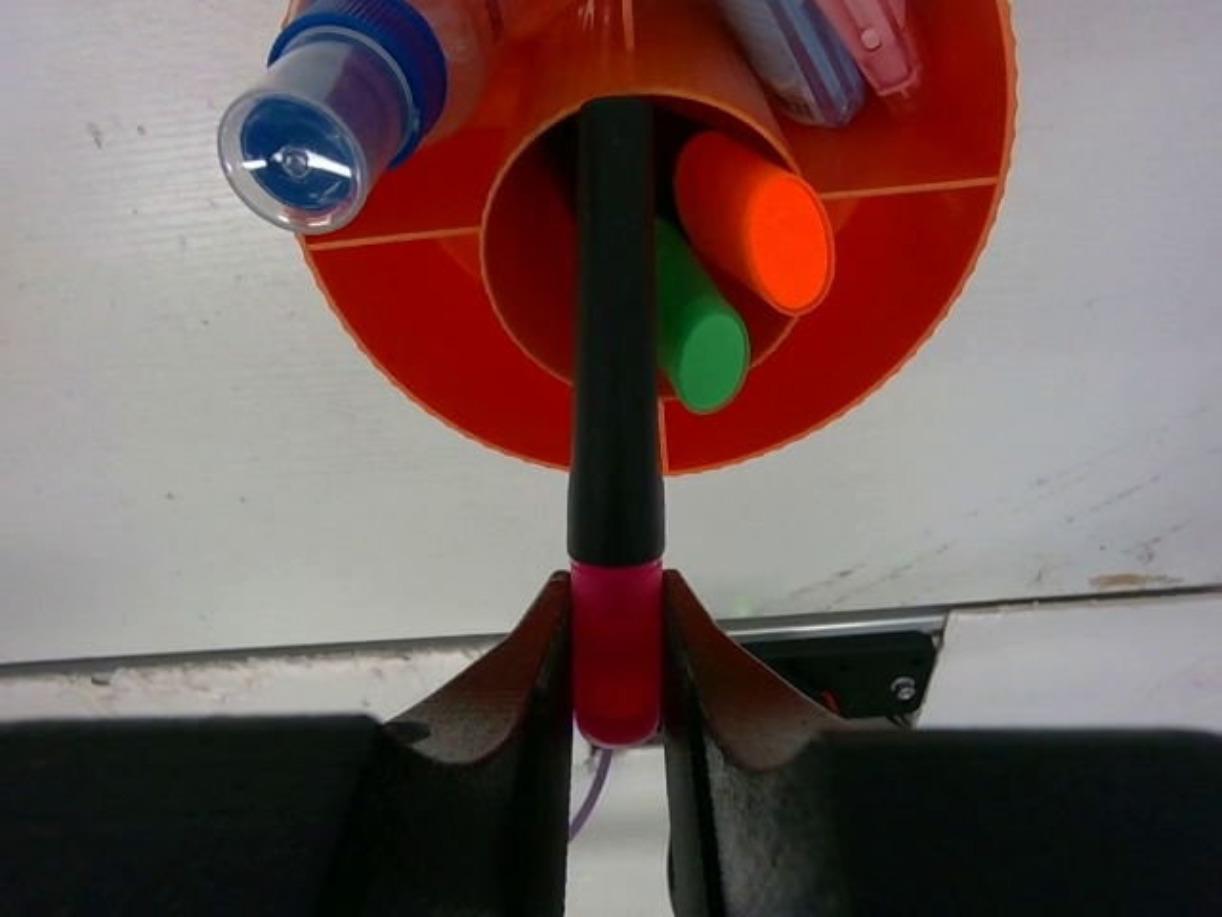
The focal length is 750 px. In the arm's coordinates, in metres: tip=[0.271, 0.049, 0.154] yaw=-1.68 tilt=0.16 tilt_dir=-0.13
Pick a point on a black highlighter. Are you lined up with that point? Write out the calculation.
Black highlighter: at (615, 344)
Spot straight below the gripper: (619, 560)
Offset right in the image ≈ 0.000 m
Offset up in the image ≈ 0.046 m
Image right, in the arm's axes = (cos(yaw), sin(yaw)) = (cos(-1.68), sin(-1.68)) = (-0.109, -0.994)
Image up, in the arm's axes = (-sin(yaw), cos(yaw)) = (0.994, -0.109)
Move = offset right × image right + offset up × image up = 0.000 × (-0.109, -0.994) + 0.046 × (0.994, -0.109) = (0.046, -0.005) m
New position = tip + move = (0.271, 0.049) + (0.046, -0.005) = (0.317, 0.044) m
Distance to move = √(0.046² + (-0.005)²) = 0.046 m
Lined up (within 0.02 m)? 0.046 ≥ 0.02, so no
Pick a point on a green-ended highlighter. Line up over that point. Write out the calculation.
Green-ended highlighter: at (697, 344)
Spot straight below the gripper: (619, 560)
Offset right in the image ≈ 0.014 m
Offset up in the image ≈ 0.039 m
Image right, in the arm's axes = (cos(yaw), sin(yaw)) = (cos(-1.68), sin(-1.68)) = (-0.109, -0.994)
Image up, in the arm's axes = (-sin(yaw), cos(yaw)) = (0.994, -0.109)
Move = offset right × image right + offset up × image up = 0.014 × (-0.109, -0.994) + 0.039 × (0.994, -0.109) = (0.037, -0.018) m
New position = tip + move = (0.271, 0.049) + (0.037, -0.018) = (0.308, 0.031) m
Distance to move = √(0.037² + (-0.018)²) = 0.041 m
Lined up to begin with (within 0.02 m)? 0.041 ≥ 0.02, so no
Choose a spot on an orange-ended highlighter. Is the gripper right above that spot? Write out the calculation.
Orange-ended highlighter: at (755, 220)
Spot straight below the gripper: (619, 560)
Offset right in the image ≈ 0.022 m
Offset up in the image ≈ 0.063 m
Image right, in the arm's axes = (cos(yaw), sin(yaw)) = (cos(-1.68), sin(-1.68)) = (-0.109, -0.994)
Image up, in the arm's axes = (-sin(yaw), cos(yaw)) = (0.994, -0.109)
Move = offset right × image right + offset up × image up = 0.022 × (-0.109, -0.994) + 0.063 × (0.994, -0.109) = (0.060, -0.029) m
New position = tip + move = (0.271, 0.049) + (0.060, -0.029) = (0.331, 0.020) m
Distance to move = √(0.060² + (-0.029)²) = 0.067 m
Lined up (within 0.02 m)? 0.067 ≥ 0.02, so no
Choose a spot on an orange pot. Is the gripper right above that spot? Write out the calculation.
Orange pot: at (401, 323)
Spot straight below the gripper: (619, 560)
Offset right in the image ≈ -0.055 m
Offset up in the image ≈ 0.015 m
Image right, in the arm's axes = (cos(yaw), sin(yaw)) = (cos(-1.68), sin(-1.68)) = (-0.109, -0.994)
Image up, in the arm's axes = (-sin(yaw), cos(yaw)) = (0.994, -0.109)
Move = offset right × image right + offset up × image up = -0.055 × (-0.109, -0.994) + 0.015 × (0.994, -0.109) = (0.021, 0.053) m
New position = tip + move = (0.271, 0.049) + (0.021, 0.053) = (0.292, 0.102) m
Distance to move = √(0.021² + 0.053²) = 0.057 m
Lined up (within 0.02 m)? 0.057 ≥ 0.02, so no
